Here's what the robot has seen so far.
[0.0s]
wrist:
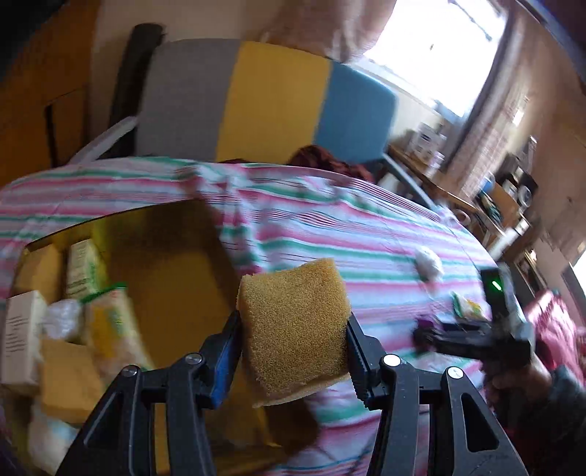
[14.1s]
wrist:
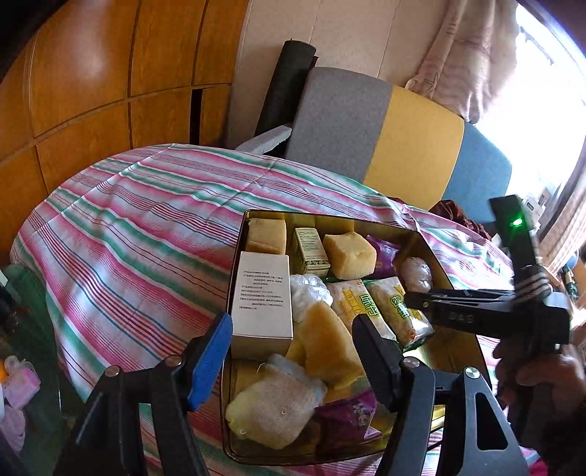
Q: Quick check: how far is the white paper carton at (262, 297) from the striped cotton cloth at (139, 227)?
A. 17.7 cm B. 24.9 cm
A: B.
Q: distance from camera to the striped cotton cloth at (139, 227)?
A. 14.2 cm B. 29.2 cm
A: B.
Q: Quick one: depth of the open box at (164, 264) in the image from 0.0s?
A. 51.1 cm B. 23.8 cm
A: B.
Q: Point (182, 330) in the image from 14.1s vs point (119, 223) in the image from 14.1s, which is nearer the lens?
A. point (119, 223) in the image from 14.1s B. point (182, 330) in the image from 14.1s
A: B.
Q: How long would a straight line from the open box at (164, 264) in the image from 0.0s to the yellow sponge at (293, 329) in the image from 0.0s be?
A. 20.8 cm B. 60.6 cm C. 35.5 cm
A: A.
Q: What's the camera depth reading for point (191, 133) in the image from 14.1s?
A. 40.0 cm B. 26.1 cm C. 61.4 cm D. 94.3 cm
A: D.
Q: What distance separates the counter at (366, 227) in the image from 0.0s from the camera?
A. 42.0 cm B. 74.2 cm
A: A.
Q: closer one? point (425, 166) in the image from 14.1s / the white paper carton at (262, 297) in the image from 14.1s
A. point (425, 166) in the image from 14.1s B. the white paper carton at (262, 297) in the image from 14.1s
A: B.
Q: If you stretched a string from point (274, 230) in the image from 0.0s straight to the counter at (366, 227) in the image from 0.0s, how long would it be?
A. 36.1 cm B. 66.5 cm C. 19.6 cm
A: C.
